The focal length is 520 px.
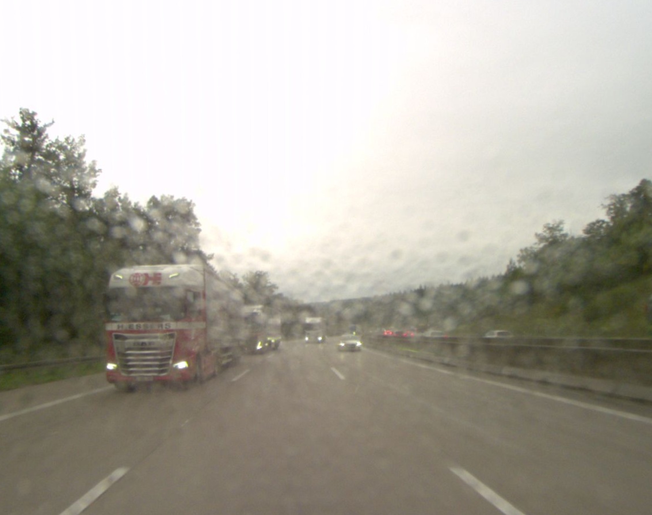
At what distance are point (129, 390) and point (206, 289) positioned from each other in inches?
169

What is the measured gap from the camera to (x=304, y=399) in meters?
12.7

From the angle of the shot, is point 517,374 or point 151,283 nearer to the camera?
point 151,283

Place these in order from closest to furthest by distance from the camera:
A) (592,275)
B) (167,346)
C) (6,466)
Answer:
(6,466) < (167,346) < (592,275)

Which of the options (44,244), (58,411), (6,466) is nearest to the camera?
(6,466)

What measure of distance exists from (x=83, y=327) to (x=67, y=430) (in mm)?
25493

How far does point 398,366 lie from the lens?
23.7 metres

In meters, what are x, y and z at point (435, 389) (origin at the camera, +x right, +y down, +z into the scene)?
(2.89, 3.65, 14.26)

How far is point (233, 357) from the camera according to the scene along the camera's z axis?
80.8 ft

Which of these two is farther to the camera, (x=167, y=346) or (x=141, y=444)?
(x=167, y=346)

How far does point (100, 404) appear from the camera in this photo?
12.3 meters

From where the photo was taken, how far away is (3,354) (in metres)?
22.1

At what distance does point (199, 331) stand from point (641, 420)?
1139cm

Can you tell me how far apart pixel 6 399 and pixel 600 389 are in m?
15.3

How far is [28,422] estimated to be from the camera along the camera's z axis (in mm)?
9660

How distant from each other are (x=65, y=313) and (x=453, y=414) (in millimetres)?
25853

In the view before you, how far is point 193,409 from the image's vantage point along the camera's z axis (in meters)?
11.2

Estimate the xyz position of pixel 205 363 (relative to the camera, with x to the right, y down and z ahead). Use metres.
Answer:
(-4.06, 3.51, 16.51)

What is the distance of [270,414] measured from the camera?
34.7 ft

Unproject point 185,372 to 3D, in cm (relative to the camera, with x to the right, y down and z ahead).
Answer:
(-405, 324, 1409)

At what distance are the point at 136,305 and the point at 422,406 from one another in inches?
368

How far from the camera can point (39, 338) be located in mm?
27240

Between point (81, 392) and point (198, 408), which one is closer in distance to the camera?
point (198, 408)
